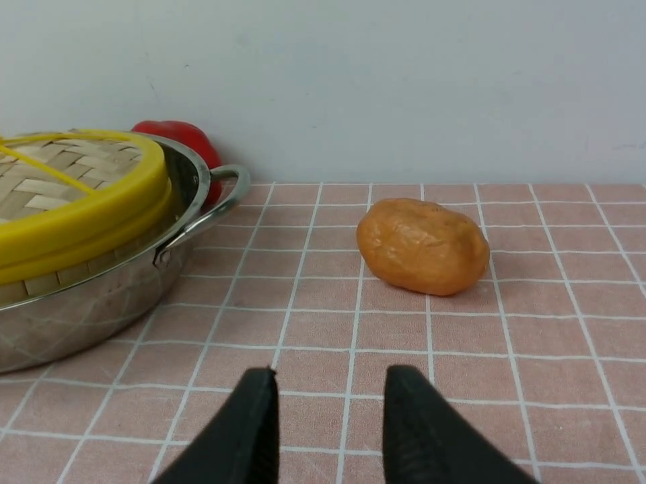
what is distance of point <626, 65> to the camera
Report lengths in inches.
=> About 18.7in
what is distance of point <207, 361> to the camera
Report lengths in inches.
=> About 13.8in
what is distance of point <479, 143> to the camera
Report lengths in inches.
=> About 20.7in
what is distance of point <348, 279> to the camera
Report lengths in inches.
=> About 16.5in
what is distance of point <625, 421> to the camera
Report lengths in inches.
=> About 11.9in
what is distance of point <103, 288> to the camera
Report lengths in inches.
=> About 12.8in
